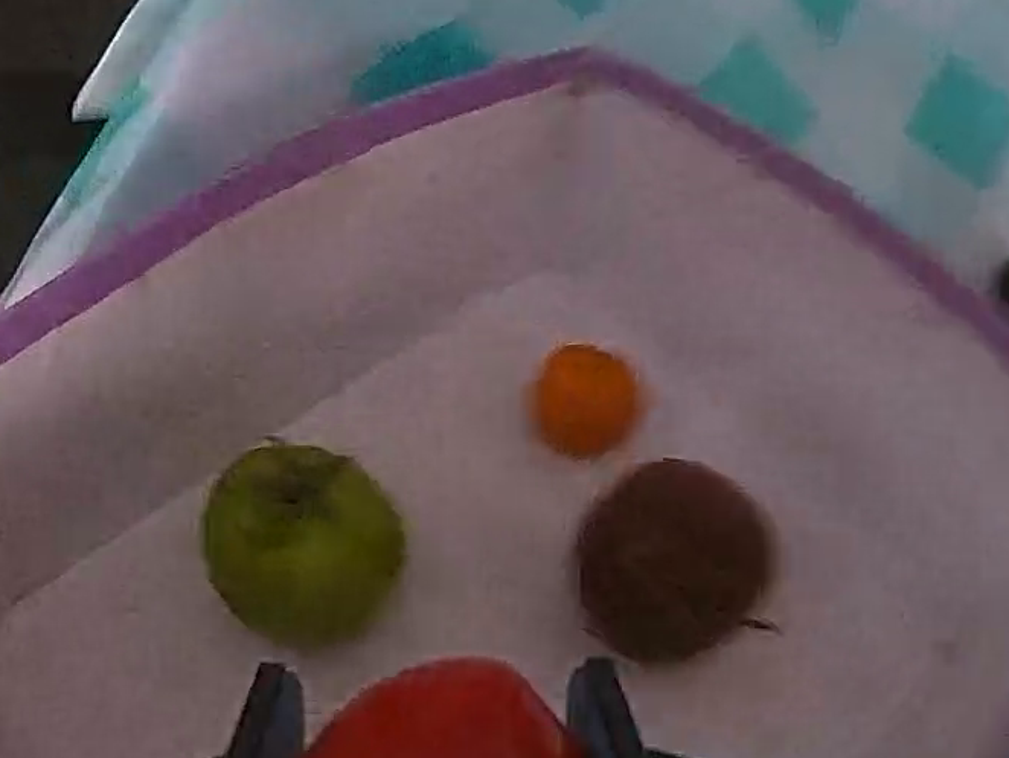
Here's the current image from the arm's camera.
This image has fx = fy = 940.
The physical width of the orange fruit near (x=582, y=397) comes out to 0.04 m.
